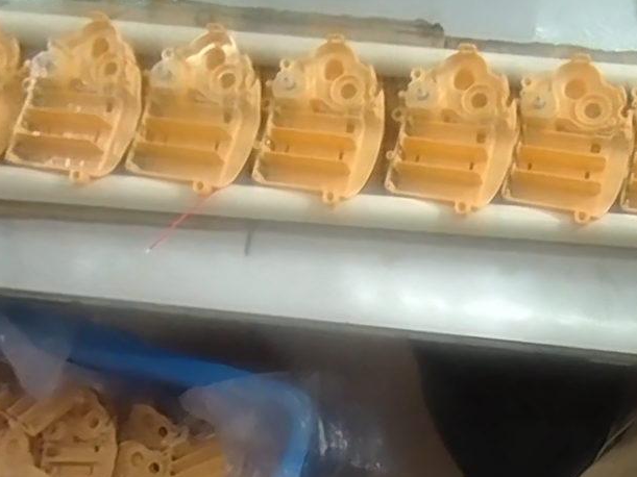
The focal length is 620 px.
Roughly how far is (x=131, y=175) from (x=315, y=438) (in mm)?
208

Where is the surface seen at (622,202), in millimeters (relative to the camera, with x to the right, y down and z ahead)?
(185, -22, 354)

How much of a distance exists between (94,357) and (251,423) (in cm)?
13.0

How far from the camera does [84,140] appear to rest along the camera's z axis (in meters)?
0.40

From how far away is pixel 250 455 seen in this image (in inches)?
17.63

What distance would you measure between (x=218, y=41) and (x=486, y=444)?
36.7cm

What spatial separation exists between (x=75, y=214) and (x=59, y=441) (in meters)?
0.32

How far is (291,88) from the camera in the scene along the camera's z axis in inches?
15.31

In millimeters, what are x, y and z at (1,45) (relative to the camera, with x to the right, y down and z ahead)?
(-192, -119, 433)

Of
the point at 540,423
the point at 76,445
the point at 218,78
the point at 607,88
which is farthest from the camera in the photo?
the point at 76,445

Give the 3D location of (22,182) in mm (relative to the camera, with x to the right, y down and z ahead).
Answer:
(-168, -31, 397)

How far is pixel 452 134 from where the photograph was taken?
377 millimetres

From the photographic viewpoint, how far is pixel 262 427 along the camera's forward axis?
17.77 inches

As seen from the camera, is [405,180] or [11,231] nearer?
[405,180]

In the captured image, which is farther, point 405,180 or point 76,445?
point 76,445

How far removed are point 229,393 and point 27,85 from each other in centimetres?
23.5

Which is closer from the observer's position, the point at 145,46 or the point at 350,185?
the point at 350,185

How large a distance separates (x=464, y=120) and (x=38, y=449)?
0.51m

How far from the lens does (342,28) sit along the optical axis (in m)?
0.43

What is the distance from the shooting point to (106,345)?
47.7cm

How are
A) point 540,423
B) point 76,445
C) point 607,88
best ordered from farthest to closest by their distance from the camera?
point 76,445 → point 540,423 → point 607,88

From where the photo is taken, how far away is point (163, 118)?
0.40m

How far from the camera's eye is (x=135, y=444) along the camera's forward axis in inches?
24.51
